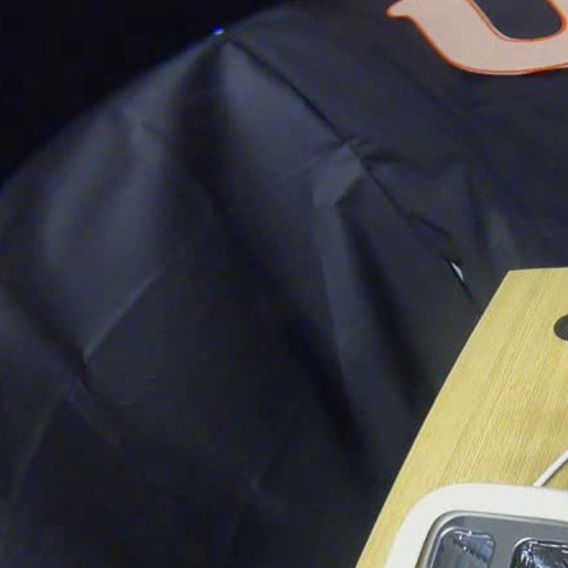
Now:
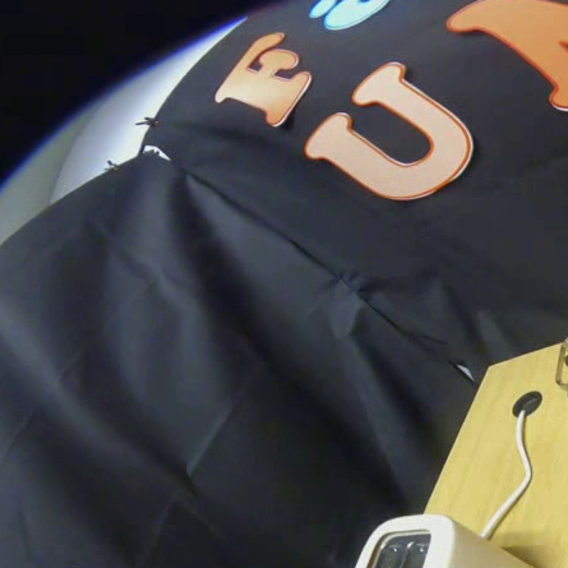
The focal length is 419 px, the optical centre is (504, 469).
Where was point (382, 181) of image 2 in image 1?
[466, 50]
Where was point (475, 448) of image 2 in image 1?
[496, 366]
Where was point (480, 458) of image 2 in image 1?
[506, 380]
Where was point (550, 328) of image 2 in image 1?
out of view
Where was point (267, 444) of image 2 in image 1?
[196, 327]
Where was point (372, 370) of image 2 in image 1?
[347, 250]
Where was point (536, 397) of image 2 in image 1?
out of view
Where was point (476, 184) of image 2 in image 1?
out of view
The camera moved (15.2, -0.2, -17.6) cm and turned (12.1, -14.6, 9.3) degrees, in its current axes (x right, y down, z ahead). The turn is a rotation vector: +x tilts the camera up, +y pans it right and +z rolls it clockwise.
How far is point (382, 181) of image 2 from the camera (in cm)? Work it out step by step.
Match in image 1: (466, 50)
Lens distortion: too large to triangulate
Depth by eye ≈ 58.7 cm
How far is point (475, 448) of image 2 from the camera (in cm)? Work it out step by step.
Match in image 1: (496, 366)
Lens distortion: too large to triangulate
Depth by eye ≈ 68.5 cm
